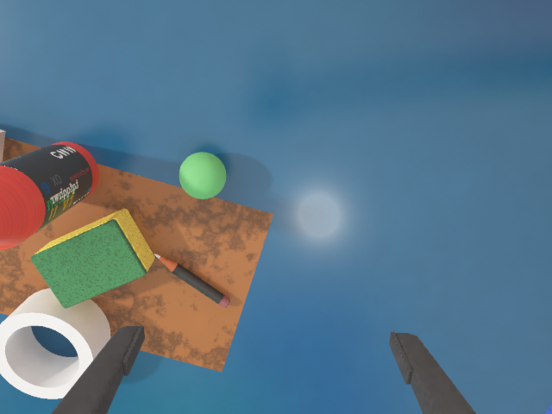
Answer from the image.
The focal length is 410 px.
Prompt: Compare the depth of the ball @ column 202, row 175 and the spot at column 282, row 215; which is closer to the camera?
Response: The ball @ column 202, row 175, it seems.

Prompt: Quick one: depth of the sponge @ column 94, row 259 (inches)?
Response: Roughly 15.0in.

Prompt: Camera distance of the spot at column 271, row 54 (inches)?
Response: 14.3in, roughly.

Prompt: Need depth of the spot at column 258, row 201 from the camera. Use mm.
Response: Roughly 405mm from the viewpoint.

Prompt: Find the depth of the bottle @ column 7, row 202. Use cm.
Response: Maybe 26.5cm.

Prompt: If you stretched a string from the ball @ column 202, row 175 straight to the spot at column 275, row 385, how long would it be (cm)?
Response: Around 27.0cm.

